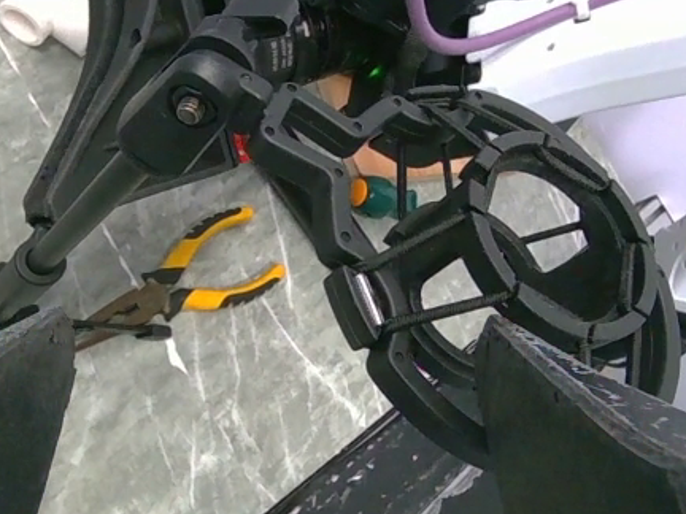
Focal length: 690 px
Operator: In which direction and by how much should the end effector translate sideways to align with the white pipe elbow @ 43,8? A rough figure will do. Write numbers in words.
Robot: Seven inches to the left
Operator: fingertips to the white pipe elbow @ 43,8, forward component along the approach axis only? A rough figure will do. Write numbers in words.
Robot: Thirteen inches
